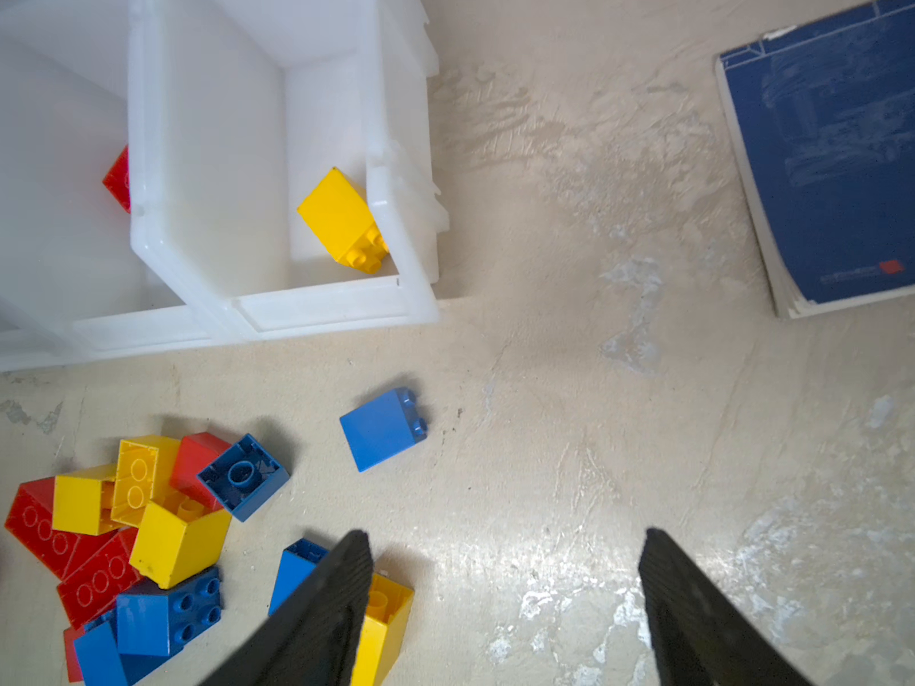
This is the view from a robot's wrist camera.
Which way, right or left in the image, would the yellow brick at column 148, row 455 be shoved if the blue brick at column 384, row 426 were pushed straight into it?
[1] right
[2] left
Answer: 2
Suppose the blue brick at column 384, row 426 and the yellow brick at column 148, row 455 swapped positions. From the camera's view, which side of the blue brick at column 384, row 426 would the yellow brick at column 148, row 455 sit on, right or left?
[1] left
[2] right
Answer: 2
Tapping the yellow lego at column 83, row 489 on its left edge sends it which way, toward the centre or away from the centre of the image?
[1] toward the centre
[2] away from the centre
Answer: 1
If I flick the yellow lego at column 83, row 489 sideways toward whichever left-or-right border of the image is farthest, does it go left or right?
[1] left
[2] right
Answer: 2
